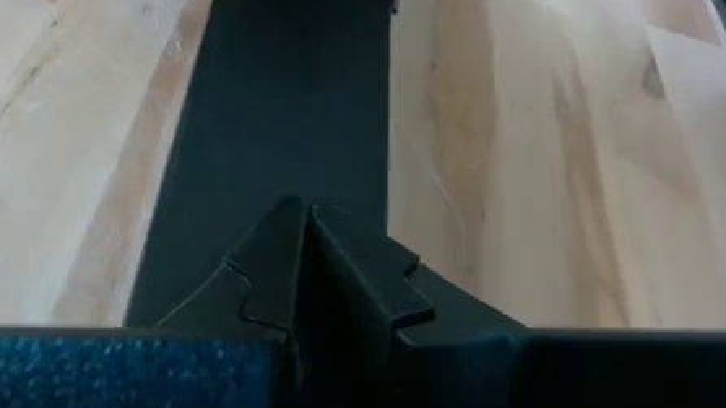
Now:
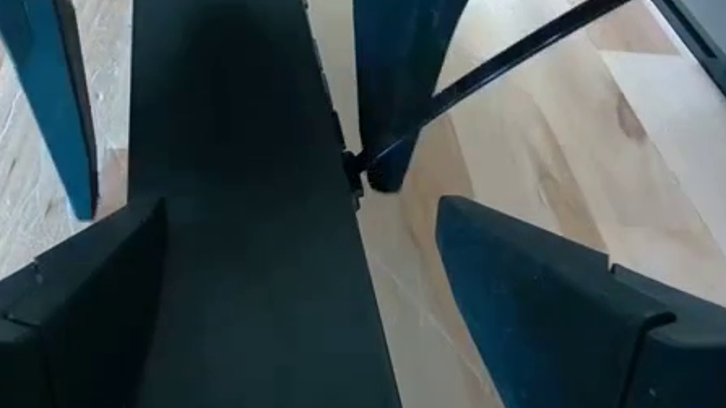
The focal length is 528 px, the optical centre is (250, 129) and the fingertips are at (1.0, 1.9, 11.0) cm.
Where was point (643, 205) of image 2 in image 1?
[644, 146]
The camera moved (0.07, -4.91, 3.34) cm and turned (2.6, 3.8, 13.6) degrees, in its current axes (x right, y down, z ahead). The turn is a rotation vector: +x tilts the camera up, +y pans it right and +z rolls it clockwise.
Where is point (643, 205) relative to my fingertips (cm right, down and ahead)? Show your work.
In image 1: (644, 146)
Lens distortion: small
With the camera's turn undone = (644, 146) rotated by (-2.6, -3.8, -13.6) degrees = (588, 84)
Shift in y = 84 - 205 = -121 px
Pixels from centre = 84 - 129 = -45 px
Depth = (focal length * move down - pixels from centre * move ahead) / shift = (528 * (-4.91) - (-45) * 3.34) / (-121) = (-2592.48 - (-150.3)) / (-121) = -2442.18 / (-121) = 20.2 cm
Right of the camera: about 15.3 cm
Down from the camera: about 3.0 cm
Offset = (right, down, depth) - fingertips = (15.3, 3.0, 20.2) - (1.0, 1.9, 11.0) = (14.3, 1.1, 9.2) cm
Would the fingertips close on that exact spot? no
